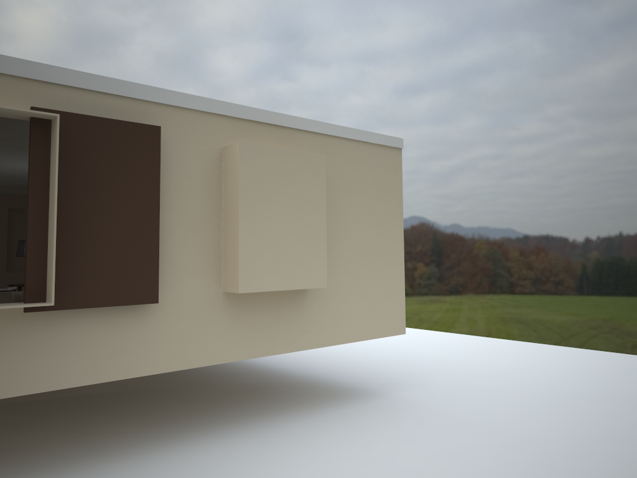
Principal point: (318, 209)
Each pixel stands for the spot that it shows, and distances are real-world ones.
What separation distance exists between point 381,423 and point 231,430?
148cm

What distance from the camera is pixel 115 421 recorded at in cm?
570

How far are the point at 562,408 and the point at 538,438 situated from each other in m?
1.15

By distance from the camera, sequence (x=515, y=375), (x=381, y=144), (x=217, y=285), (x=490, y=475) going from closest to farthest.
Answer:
(x=490, y=475) → (x=217, y=285) → (x=381, y=144) → (x=515, y=375)

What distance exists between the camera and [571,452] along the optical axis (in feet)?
15.4

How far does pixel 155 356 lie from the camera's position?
4602mm

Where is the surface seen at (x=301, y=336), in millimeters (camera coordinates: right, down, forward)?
(-175, 1300, 5643)

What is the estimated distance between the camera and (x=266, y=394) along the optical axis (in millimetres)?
6732

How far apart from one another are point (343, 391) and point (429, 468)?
8.27ft

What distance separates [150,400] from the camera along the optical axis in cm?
650

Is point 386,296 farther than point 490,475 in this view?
Yes

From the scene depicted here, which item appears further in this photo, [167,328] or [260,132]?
[260,132]

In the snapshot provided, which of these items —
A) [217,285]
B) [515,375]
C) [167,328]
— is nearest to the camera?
[167,328]

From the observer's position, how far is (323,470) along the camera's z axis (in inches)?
171

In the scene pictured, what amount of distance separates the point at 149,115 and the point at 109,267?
1336mm

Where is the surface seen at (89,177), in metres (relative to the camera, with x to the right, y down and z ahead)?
(-1.75, -0.25, 4.21)

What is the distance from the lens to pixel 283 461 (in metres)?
4.54

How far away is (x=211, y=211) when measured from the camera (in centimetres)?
505

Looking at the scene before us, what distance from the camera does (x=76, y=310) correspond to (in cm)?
421

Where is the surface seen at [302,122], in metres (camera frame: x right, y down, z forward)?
(-0.17, -0.91, 5.82)

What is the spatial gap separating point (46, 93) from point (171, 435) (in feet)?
10.7

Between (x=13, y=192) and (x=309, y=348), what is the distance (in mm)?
8796

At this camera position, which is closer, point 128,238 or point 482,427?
point 128,238
